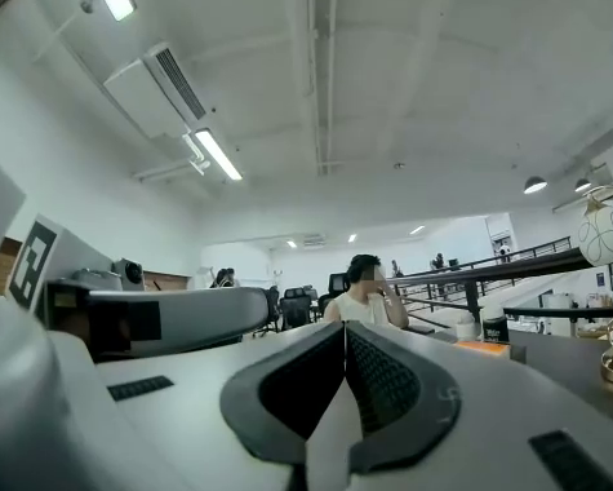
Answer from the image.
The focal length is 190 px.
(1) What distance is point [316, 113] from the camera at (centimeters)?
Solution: 240.1 centimeters from the camera.
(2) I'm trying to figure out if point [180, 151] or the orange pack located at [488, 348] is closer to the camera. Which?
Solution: Should be the orange pack located at [488, 348].
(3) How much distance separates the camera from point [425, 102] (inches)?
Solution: Close to 84.2 inches.
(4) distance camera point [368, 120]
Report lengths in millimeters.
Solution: 2639 millimeters.
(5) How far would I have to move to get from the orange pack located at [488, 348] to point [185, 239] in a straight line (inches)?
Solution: It's about 187.4 inches.
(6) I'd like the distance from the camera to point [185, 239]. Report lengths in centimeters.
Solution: Point [185, 239] sits about 399.1 centimeters away.
